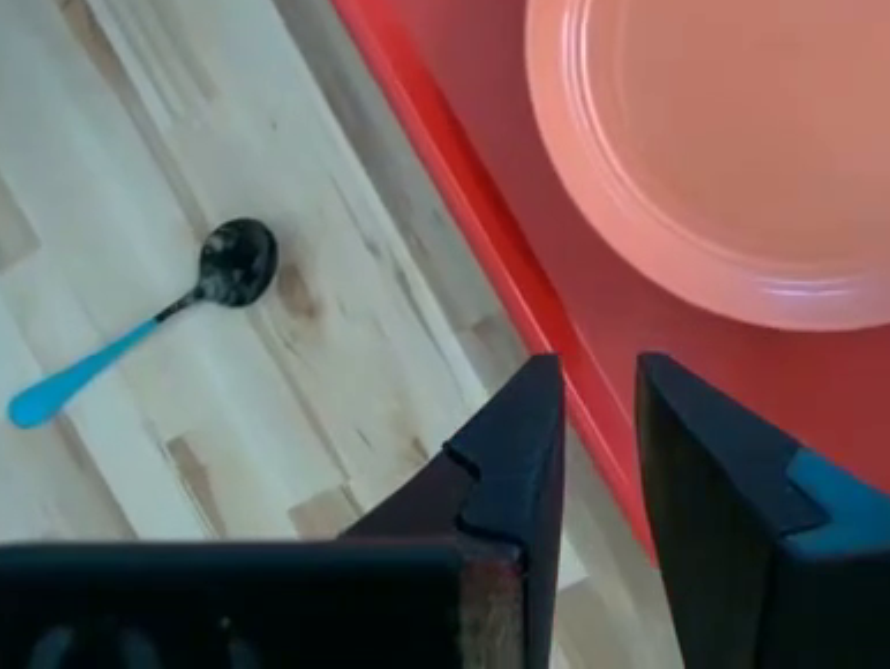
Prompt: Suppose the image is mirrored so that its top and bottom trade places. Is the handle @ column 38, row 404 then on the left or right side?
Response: Left

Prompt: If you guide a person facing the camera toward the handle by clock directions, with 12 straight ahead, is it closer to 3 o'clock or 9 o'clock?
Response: 3 o'clock

